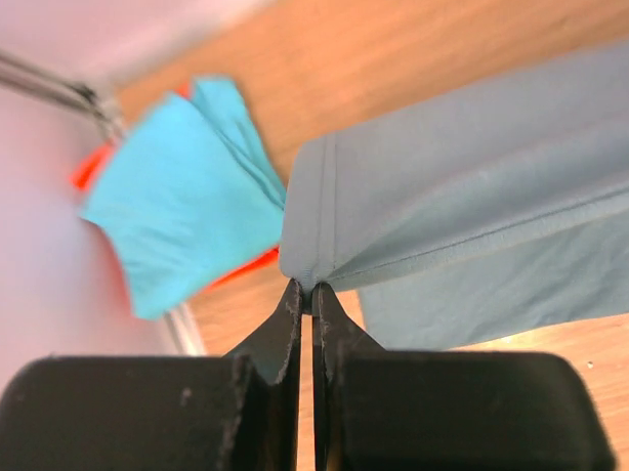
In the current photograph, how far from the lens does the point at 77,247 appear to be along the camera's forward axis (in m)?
0.47

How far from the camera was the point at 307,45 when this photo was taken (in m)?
0.44

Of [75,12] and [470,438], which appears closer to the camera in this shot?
[470,438]

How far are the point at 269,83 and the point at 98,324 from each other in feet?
1.10

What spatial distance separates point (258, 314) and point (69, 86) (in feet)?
1.26

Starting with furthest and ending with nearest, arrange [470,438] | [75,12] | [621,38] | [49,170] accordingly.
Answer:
1. [49,170]
2. [75,12]
3. [621,38]
4. [470,438]

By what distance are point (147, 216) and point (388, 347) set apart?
0.984ft

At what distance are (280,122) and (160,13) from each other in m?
0.19

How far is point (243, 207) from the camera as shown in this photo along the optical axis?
1.370 ft

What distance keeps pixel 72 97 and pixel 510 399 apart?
622 mm

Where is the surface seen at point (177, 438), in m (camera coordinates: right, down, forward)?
(-0.010, 0.015, 0.030)

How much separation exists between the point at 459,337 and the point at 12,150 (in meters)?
0.51

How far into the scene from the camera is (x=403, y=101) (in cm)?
42.0

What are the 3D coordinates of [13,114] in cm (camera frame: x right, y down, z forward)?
(-33.5, -13.5, 44.9)

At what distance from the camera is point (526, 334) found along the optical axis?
15.66 inches

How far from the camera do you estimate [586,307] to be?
38.2cm

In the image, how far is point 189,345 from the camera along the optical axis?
1.607 ft

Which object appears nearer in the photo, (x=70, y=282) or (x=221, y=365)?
(x=221, y=365)

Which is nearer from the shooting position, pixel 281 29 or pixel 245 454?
pixel 245 454

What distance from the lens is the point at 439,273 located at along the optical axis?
0.41 m

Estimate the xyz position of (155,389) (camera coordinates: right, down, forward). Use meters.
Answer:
(-0.013, 0.012, 0.032)

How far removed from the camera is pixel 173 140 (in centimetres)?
43.9

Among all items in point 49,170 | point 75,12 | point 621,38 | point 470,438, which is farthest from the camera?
point 49,170
